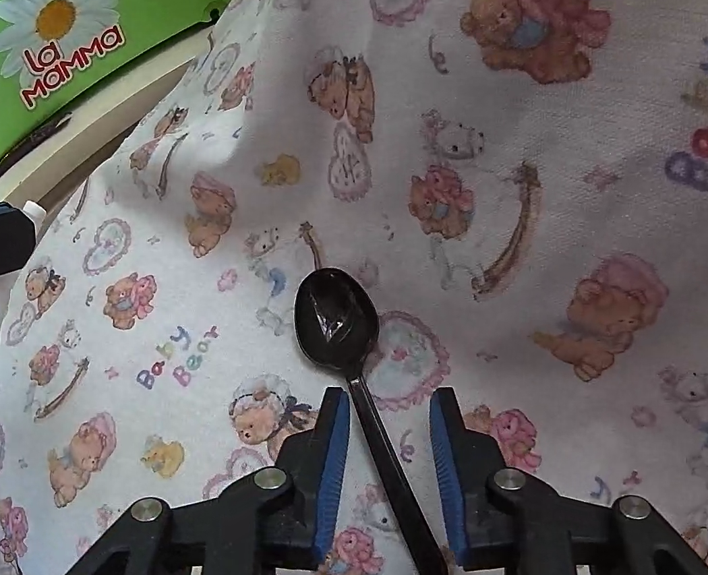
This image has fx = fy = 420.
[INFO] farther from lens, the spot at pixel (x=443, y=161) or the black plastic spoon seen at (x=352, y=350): the black plastic spoon seen at (x=352, y=350)
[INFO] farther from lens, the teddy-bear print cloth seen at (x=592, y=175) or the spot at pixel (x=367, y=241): the spot at pixel (x=367, y=241)
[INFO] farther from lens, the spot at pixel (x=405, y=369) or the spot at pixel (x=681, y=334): the spot at pixel (x=405, y=369)
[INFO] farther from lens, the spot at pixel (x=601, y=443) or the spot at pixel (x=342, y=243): the spot at pixel (x=342, y=243)
